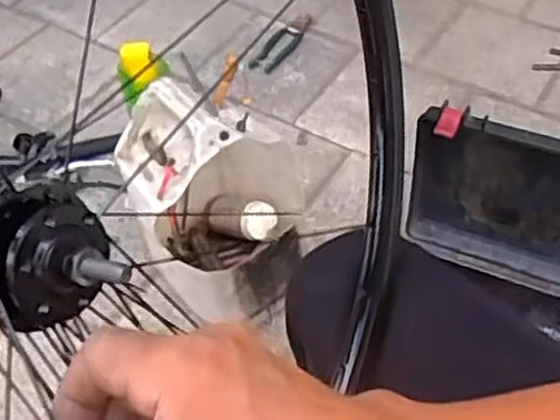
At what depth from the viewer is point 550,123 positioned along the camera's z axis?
4.260 ft

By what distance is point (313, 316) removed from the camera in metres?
0.57

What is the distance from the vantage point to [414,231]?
3.476 ft

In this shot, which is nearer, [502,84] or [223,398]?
[223,398]

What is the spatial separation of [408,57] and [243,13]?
0.37 m

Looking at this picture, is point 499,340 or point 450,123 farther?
point 450,123

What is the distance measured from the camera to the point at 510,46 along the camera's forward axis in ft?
4.71

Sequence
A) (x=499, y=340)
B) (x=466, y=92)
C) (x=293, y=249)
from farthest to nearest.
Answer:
1. (x=466, y=92)
2. (x=293, y=249)
3. (x=499, y=340)

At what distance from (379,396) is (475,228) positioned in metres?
0.72

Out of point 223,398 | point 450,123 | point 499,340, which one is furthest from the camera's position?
point 450,123

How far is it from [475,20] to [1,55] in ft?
3.17

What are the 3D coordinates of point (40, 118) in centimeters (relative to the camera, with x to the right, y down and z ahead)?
(-44.4, -17.2, 140.4)

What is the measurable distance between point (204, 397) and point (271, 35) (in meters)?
1.28

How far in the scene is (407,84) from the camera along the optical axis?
136.6cm

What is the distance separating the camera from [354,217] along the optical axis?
1212 millimetres

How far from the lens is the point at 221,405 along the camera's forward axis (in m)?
0.30

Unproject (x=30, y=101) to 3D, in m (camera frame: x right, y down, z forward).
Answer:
(-0.476, -0.209, 1.439)

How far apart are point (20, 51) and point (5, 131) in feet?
0.70

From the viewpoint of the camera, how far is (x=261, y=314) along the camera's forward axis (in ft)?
3.40

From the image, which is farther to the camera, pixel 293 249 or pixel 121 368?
pixel 293 249

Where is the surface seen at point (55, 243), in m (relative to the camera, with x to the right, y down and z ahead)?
(-0.103, 0.014, 0.351)

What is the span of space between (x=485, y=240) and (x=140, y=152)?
0.48m

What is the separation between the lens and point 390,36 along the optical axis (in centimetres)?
50.1
